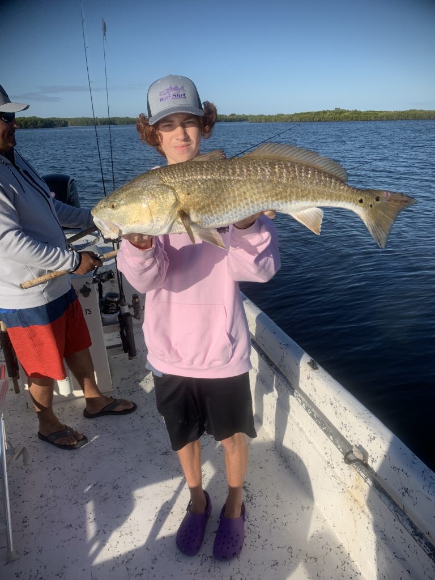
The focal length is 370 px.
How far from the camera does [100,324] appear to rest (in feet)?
12.3

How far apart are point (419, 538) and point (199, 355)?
1456mm

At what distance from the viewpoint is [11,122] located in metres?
2.68

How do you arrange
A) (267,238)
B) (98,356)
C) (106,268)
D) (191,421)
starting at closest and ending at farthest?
1. (267,238)
2. (191,421)
3. (98,356)
4. (106,268)

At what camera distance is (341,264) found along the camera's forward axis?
1089cm

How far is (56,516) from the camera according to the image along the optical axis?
9.17 feet

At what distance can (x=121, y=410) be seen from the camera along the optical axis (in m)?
3.76

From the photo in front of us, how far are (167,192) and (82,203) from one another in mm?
17891

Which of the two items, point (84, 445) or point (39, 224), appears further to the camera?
point (84, 445)

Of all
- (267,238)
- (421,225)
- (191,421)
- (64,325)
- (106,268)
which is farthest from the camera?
(421,225)

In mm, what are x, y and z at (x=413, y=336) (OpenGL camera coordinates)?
(3845, -904, -7309)

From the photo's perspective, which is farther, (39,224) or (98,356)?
(98,356)

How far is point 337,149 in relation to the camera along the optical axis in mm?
33844

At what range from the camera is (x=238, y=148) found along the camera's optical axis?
39344 mm

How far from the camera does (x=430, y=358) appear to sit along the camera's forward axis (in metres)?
6.69

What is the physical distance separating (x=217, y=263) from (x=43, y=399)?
7.20ft

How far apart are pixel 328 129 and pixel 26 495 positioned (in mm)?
72208

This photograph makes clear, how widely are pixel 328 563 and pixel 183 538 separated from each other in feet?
3.15

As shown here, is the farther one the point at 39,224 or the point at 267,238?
the point at 39,224

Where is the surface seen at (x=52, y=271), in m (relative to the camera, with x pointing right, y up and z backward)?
(-1.28, 0.15, -2.89)

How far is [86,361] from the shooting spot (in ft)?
11.5

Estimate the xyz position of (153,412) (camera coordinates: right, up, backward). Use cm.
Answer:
(-65, -125, -380)

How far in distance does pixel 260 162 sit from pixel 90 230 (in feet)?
6.09
